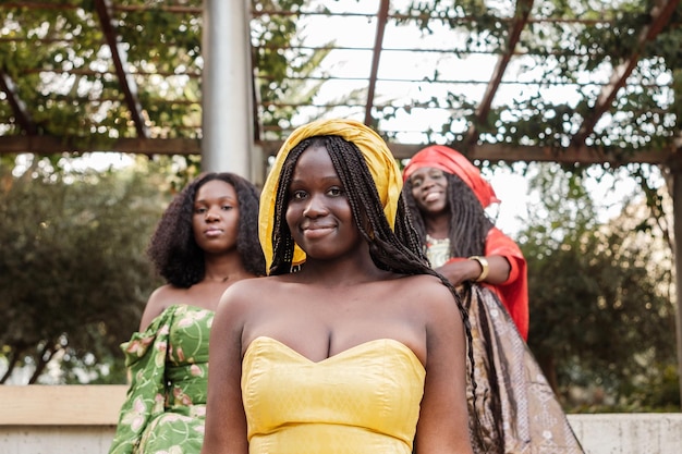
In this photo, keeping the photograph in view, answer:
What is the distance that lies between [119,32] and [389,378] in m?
8.38

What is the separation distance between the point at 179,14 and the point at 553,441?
7070 millimetres

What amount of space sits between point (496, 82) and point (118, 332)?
8010 millimetres

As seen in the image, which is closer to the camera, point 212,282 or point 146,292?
point 212,282

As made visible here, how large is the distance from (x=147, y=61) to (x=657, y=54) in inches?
186

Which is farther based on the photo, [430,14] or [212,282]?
[430,14]

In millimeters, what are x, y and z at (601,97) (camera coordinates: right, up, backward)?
(2543, 1264, -11031)

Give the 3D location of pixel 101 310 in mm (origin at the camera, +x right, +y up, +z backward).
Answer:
(-3440, -1207, -16281)

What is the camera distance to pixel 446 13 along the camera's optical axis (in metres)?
10.2

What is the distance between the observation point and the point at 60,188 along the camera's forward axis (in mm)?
15969

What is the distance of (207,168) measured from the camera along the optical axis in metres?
7.03

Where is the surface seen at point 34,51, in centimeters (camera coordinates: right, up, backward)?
(-298, 171, -1102)

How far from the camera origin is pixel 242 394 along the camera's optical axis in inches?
94.2

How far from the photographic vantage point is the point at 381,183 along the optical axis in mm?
2572

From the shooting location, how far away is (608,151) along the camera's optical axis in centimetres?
1153

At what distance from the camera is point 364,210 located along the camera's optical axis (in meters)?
2.53

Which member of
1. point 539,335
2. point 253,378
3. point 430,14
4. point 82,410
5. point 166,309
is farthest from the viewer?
point 539,335

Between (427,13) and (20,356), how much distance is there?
10.4 metres

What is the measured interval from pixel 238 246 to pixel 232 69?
2.83 m

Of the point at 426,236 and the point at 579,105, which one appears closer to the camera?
the point at 426,236

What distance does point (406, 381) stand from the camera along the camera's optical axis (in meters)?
2.31

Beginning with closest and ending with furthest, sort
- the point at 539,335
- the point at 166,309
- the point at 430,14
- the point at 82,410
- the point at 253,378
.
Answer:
1. the point at 253,378
2. the point at 166,309
3. the point at 82,410
4. the point at 430,14
5. the point at 539,335

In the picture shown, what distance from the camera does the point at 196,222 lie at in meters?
4.75
